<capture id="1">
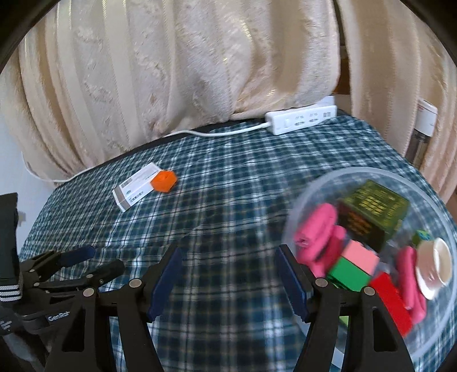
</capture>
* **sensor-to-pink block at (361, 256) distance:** 10.8 centimeters
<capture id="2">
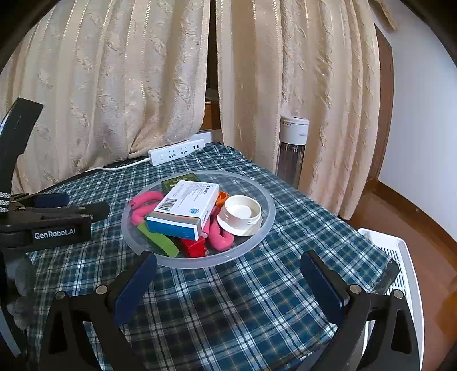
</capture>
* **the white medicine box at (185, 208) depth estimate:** 20.9 centimeters
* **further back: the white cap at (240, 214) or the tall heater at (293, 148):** The tall heater
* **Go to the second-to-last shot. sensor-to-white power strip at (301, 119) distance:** 32.6 centimeters
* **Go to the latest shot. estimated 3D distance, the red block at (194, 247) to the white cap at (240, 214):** 7.7 centimeters
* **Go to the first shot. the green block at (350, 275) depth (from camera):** 10.3 centimeters
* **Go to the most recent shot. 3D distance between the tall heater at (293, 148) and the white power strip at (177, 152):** 42.4 centimeters
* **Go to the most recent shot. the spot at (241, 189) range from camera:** 34.6 centimeters
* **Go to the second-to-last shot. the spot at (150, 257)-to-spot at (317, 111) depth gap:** 13.2 centimeters
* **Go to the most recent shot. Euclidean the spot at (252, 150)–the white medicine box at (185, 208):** 48.6 centimeters
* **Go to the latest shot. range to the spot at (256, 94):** 50.7 centimeters
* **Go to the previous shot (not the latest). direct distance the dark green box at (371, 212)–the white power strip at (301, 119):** 27.4 centimeters
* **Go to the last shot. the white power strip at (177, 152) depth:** 50.9 centimeters
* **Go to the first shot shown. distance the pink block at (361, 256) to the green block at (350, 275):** 2.0 centimeters
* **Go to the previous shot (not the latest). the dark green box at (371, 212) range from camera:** 12.6 centimeters
